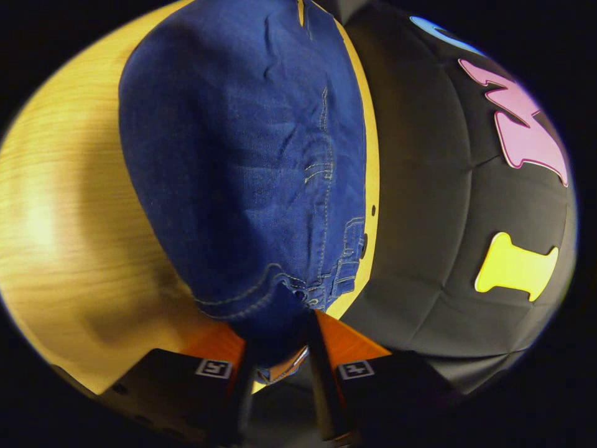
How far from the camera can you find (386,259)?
0.458 meters

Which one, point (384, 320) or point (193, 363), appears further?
point (384, 320)

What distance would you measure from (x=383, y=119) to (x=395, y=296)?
0.500m

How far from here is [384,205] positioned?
442 mm

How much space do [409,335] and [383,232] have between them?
0.360 m

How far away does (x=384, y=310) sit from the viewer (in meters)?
0.473

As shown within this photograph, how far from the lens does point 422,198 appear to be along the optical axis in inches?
14.73

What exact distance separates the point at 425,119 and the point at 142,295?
0.536 meters

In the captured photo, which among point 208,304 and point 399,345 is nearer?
point 208,304

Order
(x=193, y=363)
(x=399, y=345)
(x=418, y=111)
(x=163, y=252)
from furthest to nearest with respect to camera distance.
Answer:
1. (x=399, y=345)
2. (x=418, y=111)
3. (x=163, y=252)
4. (x=193, y=363)

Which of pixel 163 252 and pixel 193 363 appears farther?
pixel 163 252

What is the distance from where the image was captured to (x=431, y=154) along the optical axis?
0.334m

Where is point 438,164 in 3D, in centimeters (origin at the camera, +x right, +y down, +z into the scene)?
(30.2, -14.4, 33.1)

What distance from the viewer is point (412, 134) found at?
350mm

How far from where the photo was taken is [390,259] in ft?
1.481

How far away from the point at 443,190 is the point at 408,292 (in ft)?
0.944

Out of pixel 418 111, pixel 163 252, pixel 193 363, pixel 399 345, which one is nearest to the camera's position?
pixel 193 363

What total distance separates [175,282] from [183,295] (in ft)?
0.035

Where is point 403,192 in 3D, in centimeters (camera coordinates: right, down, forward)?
(24.0, -8.1, 40.1)

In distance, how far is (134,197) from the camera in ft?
0.219

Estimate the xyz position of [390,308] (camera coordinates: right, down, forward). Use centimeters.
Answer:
(25.9, 26.0, 46.1)

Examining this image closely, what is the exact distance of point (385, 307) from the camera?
1.547 ft

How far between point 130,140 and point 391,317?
0.625m
